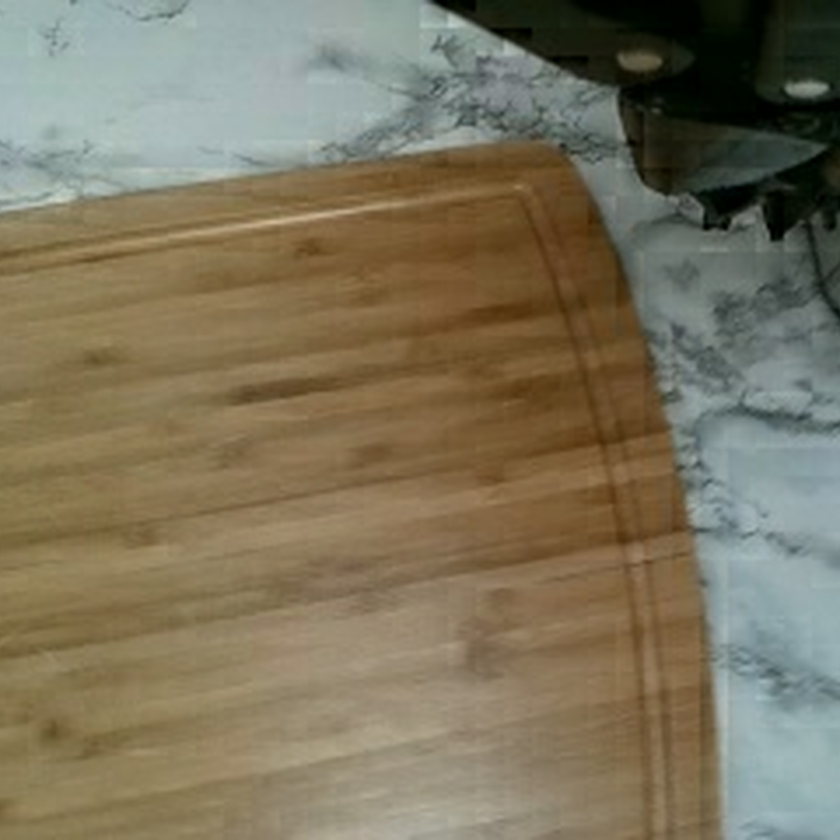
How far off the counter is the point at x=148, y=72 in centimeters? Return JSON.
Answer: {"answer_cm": 0.0}
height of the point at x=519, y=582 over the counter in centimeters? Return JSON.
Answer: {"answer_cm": 1.9}
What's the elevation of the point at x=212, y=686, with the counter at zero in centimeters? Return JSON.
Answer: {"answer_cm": 2.0}
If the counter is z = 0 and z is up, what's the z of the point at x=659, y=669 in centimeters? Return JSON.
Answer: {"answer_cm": 1.9}
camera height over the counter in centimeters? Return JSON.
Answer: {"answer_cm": 39.8}
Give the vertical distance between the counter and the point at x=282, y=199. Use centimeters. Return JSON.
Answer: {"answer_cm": 1.9}
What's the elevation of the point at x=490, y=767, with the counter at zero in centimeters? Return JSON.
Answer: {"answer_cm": 1.9}
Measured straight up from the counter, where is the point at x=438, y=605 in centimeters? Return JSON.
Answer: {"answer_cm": 1.9}
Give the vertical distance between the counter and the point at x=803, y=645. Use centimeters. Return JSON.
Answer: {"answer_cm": 0.0}
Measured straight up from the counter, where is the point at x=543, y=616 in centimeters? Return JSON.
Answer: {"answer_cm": 1.9}
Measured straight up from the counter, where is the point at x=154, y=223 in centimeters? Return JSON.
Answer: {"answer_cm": 2.0}
